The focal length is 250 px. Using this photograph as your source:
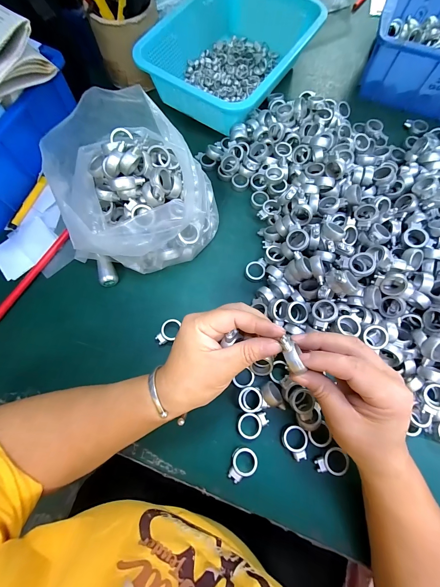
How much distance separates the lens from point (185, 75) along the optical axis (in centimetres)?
41.4

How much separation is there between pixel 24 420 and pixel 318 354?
0.842 feet

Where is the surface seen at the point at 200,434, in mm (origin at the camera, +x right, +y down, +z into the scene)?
(-22, 154, 278)

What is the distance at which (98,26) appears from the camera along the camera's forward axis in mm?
346

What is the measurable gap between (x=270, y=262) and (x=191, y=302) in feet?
0.372

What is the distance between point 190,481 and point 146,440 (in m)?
0.063

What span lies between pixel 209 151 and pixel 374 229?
246 millimetres

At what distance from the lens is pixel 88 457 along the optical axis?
0.717 feet

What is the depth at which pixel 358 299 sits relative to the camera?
292mm

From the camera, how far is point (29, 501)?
7.93 inches

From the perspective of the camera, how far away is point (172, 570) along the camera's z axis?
7.37 inches

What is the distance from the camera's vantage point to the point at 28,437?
0.211 meters

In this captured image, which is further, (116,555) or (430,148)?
(430,148)

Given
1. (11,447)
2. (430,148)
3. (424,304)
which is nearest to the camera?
(11,447)

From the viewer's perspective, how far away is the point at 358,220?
0.308m

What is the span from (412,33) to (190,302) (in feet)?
1.855

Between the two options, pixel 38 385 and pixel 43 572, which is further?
pixel 38 385

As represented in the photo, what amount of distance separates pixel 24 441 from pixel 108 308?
0.503 feet

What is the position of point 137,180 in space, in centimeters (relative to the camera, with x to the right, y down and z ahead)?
(-8.3, -11.3, 25.6)

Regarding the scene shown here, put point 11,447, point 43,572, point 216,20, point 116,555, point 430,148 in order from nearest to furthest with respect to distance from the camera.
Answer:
point 43,572
point 116,555
point 11,447
point 430,148
point 216,20

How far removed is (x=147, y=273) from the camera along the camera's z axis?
325mm

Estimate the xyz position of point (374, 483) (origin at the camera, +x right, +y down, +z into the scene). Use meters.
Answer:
(0.126, 0.154, 0.207)
